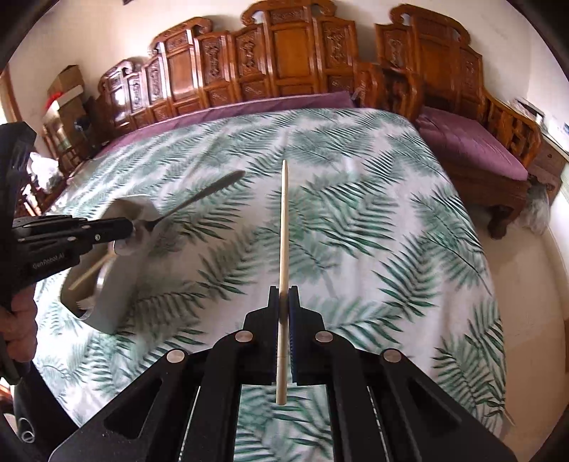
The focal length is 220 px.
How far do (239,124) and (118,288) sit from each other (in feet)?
1.60

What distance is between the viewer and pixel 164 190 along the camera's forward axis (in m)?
0.38

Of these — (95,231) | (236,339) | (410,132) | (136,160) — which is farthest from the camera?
(136,160)

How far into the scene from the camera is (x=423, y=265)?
213mm

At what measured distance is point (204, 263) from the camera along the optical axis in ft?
0.84

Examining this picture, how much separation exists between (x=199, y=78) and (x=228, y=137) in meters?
0.98

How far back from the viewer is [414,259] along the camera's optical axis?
0.22 m

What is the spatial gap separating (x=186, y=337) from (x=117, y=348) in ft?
0.36

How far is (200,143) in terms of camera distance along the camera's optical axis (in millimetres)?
488

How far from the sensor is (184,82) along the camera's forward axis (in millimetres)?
1023

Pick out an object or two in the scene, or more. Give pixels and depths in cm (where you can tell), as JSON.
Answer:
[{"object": "long pale chopstick", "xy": [282, 227]}, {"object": "carved wooden chairs", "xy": [284, 67], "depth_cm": 91.3}]

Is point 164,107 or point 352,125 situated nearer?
point 352,125

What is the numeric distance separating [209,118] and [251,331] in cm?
112.7

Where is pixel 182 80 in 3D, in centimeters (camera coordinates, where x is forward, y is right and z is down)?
(101.6, -64.0, -101.7)

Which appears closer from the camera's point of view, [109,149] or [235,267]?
[235,267]

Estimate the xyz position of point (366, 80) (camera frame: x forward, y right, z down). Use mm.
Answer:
(625, 314, -605)

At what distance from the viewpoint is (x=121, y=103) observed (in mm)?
1132

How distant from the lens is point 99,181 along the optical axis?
51.6 centimetres
